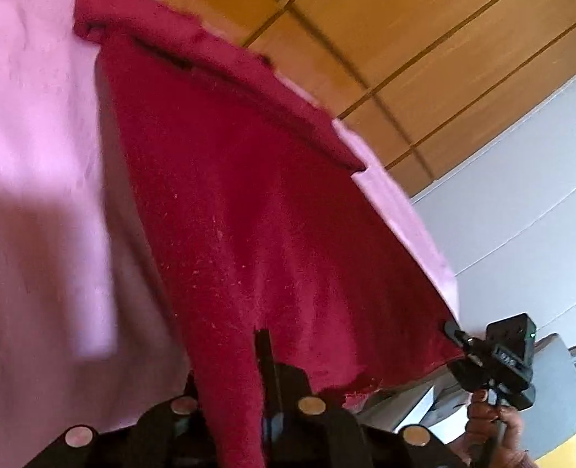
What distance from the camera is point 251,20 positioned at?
0.58 metres

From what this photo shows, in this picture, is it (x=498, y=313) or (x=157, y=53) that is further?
(x=498, y=313)

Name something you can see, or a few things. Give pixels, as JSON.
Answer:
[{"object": "dark red garment", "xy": [243, 198]}]

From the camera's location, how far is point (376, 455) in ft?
0.24

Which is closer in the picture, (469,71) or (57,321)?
(57,321)

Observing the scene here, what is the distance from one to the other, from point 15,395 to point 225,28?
0.68 m

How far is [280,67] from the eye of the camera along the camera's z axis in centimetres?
70.5

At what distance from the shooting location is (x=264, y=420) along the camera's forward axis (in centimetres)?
8.0

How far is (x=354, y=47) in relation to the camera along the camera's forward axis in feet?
2.34

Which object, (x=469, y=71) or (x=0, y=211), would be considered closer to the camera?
(x=0, y=211)

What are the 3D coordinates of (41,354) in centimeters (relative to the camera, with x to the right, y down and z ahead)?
(-8.0, 3.9, 8.5)

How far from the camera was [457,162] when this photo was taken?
1343mm

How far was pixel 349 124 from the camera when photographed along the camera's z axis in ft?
3.09

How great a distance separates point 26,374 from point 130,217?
0.286 ft

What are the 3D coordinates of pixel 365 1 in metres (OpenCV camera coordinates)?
(0.188, -0.509, 0.608)

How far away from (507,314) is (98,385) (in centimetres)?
142.1

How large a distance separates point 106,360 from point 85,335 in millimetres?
12

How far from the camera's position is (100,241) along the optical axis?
129 millimetres
